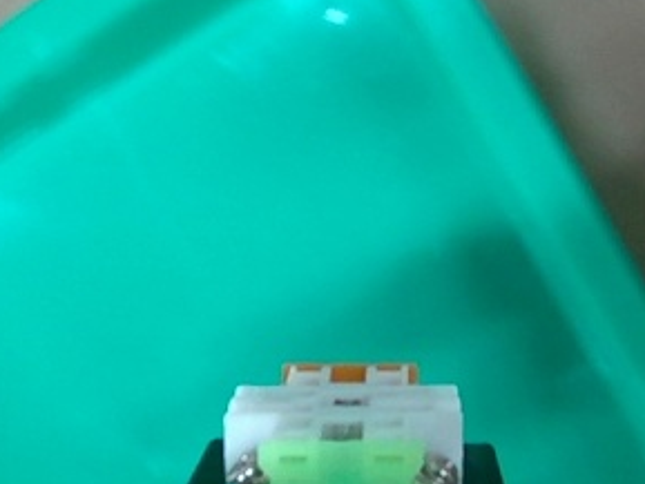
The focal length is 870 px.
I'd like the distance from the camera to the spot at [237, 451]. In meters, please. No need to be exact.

The depth is 0.14 meters.

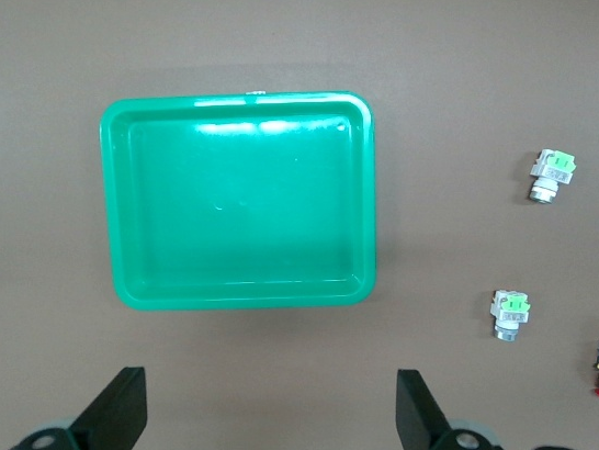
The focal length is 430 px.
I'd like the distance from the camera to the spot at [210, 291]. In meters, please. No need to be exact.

The depth is 0.56 meters.

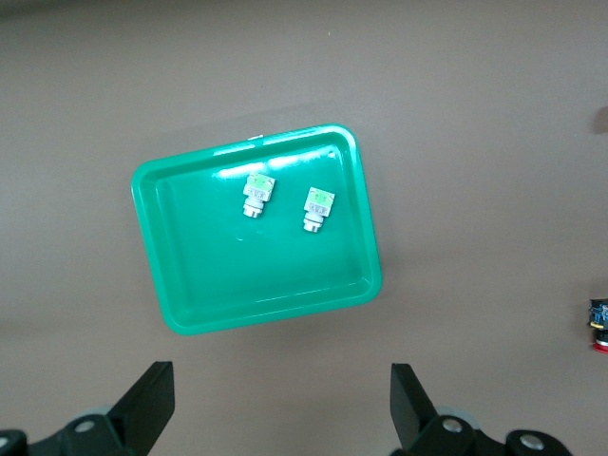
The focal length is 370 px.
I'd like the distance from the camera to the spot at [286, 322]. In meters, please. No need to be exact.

The depth is 0.58 meters.

